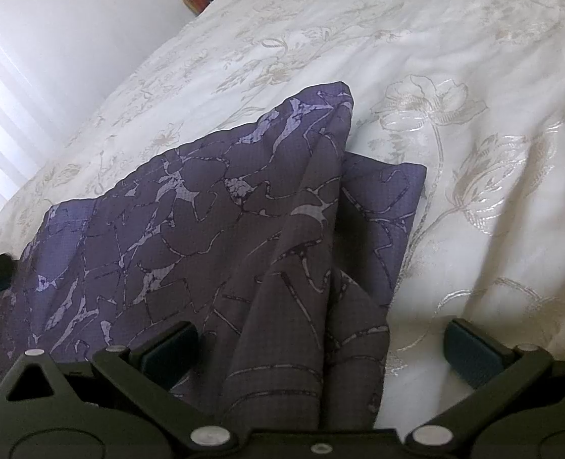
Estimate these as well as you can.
How far away does the surface at x=439, y=339 sit from the point where this was shot? Relative to the camera, the surface at x=439, y=339 sits at a depth of 125 millimetres.
Estimate the distance that separates the surface at x=467, y=32 and the surface at x=445, y=14. The 3D distance between the surface at x=467, y=32 and the surface at x=445, y=14 comes to 58 millimetres.
How far does the surface at x=493, y=155 sit from the surface at x=95, y=7? The surface at x=95, y=7 and the surface at x=493, y=155 are 1764 millimetres apart.
Please report the distance between the lens and the surface at x=467, y=32. The distance between the lens and the surface at x=467, y=32 is 250 millimetres.
Checking: how far is the surface at x=95, y=7 from my camera right now? The distance from the camera to the surface at x=95, y=7 comes out to 1304 millimetres.
depth of the surface at x=560, y=275 Seen from the camera, the surface at x=560, y=275 lies at a depth of 108 millimetres.
